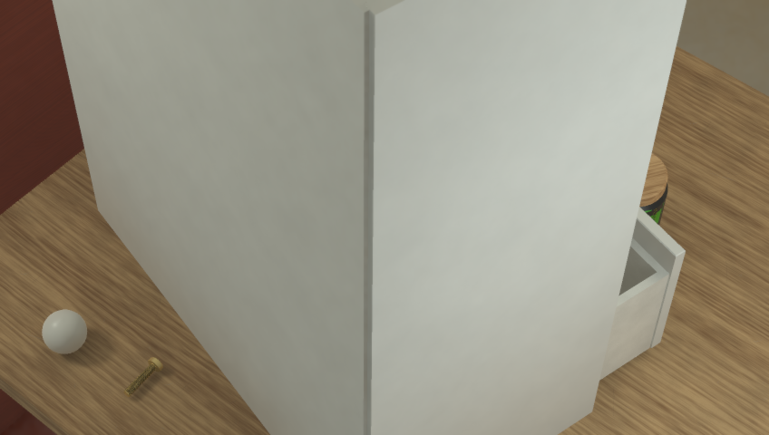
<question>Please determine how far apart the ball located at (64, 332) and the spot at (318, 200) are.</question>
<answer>Around 0.51 m.</answer>
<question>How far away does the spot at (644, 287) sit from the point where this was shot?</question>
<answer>Around 1.38 m.</answer>
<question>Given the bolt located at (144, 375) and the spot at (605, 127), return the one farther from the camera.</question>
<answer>The bolt located at (144, 375).</answer>
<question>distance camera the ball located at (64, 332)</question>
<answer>Around 1.45 m.</answer>
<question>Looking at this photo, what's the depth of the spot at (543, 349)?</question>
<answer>Around 1.28 m.</answer>
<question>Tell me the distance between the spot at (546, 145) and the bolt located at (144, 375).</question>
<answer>Around 0.57 m.</answer>
